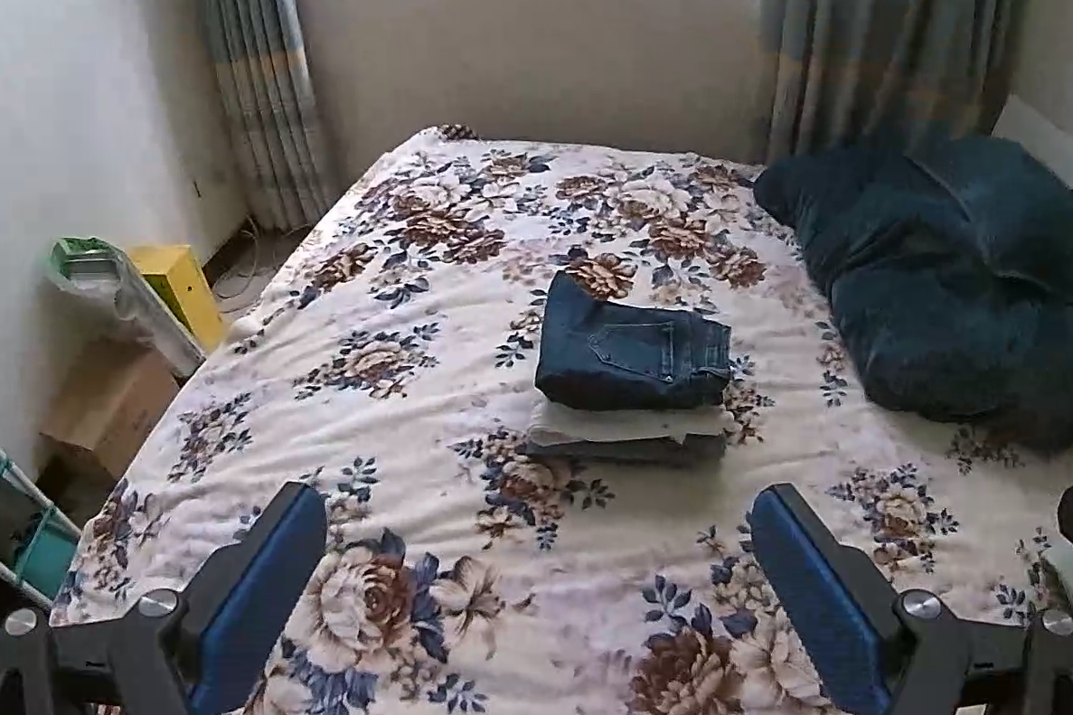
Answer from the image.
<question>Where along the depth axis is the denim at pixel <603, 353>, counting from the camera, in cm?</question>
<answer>Somewhere near 74.7 centimeters.</answer>
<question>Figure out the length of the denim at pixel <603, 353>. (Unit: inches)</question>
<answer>Roughly 10.4 inches at its longest.</answer>
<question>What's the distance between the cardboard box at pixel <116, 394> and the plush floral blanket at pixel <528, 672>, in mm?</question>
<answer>My estimate is 1341 millimeters.</answer>
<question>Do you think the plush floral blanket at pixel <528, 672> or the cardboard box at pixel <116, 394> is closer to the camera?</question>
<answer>The plush floral blanket is closest.</answer>
